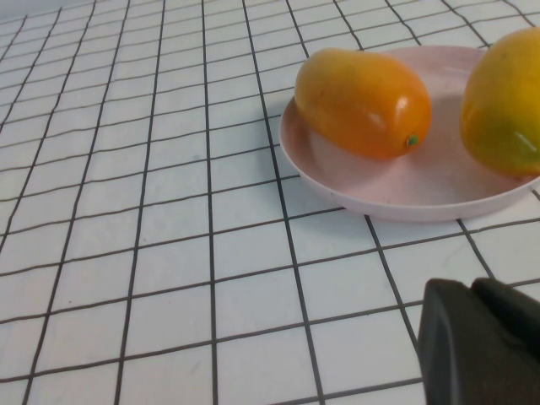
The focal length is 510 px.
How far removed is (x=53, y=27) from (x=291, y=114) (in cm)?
42.5

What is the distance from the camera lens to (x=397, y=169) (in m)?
0.32

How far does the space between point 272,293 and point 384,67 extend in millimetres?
148

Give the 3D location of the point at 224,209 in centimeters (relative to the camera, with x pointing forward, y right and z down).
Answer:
(32.5, -2.7, 0.0)

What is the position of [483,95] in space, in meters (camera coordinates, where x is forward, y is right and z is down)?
(0.281, 0.119, -0.062)

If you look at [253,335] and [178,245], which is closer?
[253,335]

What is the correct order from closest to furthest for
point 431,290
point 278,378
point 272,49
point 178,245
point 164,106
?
point 431,290, point 278,378, point 178,245, point 164,106, point 272,49

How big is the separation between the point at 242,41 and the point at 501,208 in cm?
31.5

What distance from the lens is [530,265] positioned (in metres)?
0.25

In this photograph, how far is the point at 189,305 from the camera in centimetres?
27.4

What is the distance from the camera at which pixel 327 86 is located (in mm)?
317

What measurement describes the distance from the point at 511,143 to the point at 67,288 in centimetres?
25.9

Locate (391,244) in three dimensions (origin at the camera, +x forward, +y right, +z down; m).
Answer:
(0.280, 0.068, 0.019)

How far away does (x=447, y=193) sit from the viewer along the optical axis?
0.30m

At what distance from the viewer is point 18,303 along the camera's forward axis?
0.30m

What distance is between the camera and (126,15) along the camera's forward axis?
2.021ft

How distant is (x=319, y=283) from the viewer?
0.27m

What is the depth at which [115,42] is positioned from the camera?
0.56m

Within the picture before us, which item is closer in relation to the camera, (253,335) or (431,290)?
(431,290)

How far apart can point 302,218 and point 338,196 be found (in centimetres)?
2.8

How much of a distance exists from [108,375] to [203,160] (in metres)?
0.17

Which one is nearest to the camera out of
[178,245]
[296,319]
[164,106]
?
[296,319]

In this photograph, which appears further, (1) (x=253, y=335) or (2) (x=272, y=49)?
(2) (x=272, y=49)
